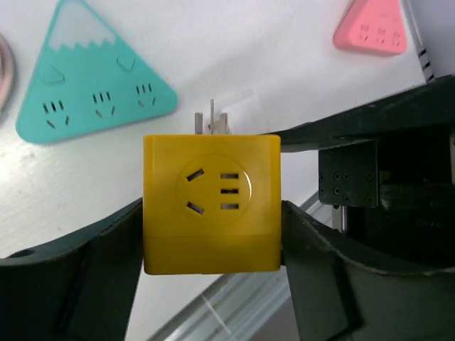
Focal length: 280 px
Compute the offset of the plug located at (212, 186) from the fingertips (where they meet when closed) in the camera frame, x right, y down, z forward, in inches.
(0.0, -0.5, -1.3)
Measured from the gripper fingertips, where does the teal mountain-shaped power strip sit? Use inches and the camera axes x right, y down, z forward, and give x, y, z.
(-4.7, -3.9, 4.3)
